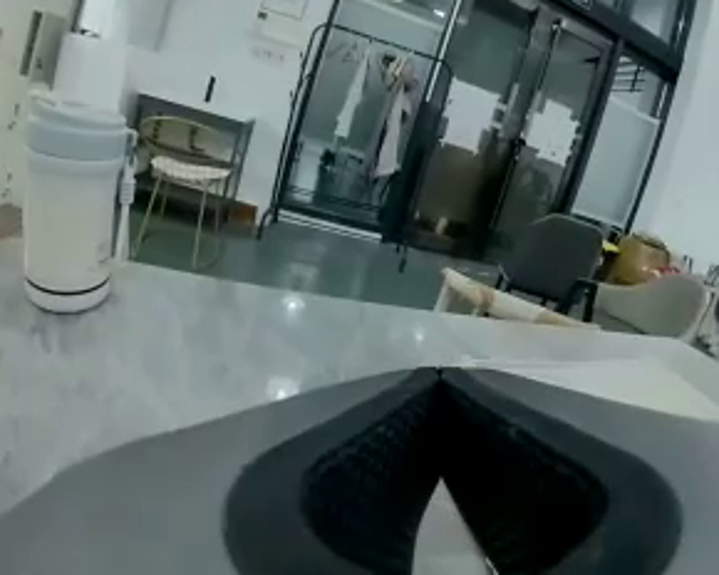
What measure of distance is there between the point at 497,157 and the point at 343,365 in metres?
2.969

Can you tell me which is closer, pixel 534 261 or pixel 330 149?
pixel 534 261

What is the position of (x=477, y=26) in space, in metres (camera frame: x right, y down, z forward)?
(0.876, -2.038, 2.352)

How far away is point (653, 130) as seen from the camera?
9.190ft

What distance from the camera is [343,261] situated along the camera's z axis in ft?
8.307

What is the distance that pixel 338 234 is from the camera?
9.772ft

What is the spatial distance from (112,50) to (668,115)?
4601mm

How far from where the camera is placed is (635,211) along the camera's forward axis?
3.088m

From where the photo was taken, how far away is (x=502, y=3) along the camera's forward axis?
2.268m

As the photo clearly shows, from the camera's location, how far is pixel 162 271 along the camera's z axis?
0.445 metres

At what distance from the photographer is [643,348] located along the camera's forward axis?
0.568m

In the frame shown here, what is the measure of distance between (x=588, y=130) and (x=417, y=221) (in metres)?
1.828

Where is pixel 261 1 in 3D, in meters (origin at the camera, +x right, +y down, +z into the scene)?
(-0.726, -1.794, 1.986)

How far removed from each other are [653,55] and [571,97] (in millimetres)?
1073

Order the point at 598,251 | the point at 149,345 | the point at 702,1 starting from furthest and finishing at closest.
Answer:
the point at 702,1, the point at 598,251, the point at 149,345

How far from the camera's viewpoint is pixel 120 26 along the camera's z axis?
67.07 inches

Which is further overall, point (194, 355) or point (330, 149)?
point (330, 149)

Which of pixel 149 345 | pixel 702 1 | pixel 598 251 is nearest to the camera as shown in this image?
pixel 149 345

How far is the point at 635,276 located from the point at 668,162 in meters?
1.220

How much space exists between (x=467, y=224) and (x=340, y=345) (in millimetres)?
2920

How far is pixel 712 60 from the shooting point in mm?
2160

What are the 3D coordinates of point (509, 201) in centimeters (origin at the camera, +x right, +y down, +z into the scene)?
(131.4, -72.3, 305.5)

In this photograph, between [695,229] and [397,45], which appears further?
[695,229]
